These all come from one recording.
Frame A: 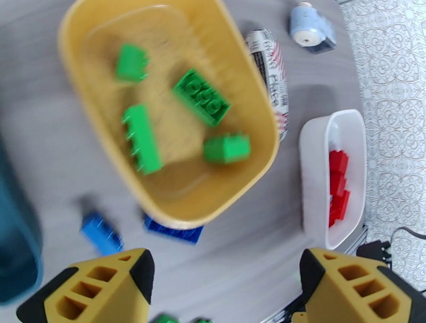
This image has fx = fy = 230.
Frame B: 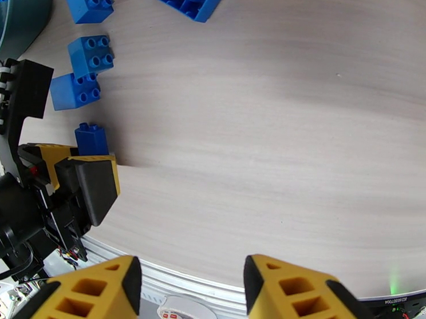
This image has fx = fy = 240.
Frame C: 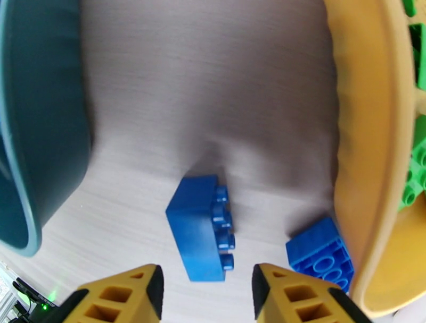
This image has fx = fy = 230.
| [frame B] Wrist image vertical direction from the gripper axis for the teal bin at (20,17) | Up. |
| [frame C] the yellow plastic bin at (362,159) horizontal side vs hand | Right. |
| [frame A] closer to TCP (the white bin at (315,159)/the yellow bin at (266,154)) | The yellow bin. |
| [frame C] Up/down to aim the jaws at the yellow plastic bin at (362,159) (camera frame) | Up. |
